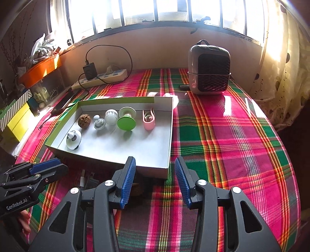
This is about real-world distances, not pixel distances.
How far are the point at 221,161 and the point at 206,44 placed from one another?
299 mm

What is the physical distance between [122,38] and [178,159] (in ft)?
1.703

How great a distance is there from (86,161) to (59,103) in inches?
13.82

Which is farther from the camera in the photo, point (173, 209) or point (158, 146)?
point (158, 146)

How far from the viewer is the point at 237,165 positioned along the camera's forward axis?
0.483ft

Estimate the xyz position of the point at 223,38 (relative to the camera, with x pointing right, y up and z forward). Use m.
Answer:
(0.298, 0.391, 0.329)

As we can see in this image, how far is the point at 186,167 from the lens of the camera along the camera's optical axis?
0.317ft

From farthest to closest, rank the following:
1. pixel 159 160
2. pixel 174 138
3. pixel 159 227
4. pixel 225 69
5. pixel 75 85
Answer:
pixel 75 85 > pixel 225 69 > pixel 174 138 > pixel 159 160 > pixel 159 227

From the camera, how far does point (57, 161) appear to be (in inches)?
5.43

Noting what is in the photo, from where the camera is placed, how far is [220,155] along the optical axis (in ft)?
0.543

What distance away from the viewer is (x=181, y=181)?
0.301 ft

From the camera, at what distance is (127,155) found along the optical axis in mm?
181

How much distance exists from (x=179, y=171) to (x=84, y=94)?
0.425 meters

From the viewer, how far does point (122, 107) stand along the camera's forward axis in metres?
0.256

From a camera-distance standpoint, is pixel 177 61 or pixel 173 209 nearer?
pixel 173 209

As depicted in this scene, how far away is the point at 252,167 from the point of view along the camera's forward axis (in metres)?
0.138

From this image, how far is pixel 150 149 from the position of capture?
0.186 m

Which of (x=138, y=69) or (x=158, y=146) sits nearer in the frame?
(x=158, y=146)

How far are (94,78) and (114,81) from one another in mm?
101

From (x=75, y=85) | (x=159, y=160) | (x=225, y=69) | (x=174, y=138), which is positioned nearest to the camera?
(x=159, y=160)

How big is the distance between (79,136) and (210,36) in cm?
56.8

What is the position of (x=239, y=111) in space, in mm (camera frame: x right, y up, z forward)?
(210, 47, 239)

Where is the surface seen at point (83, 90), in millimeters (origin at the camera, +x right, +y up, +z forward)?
(-294, 165, 412)
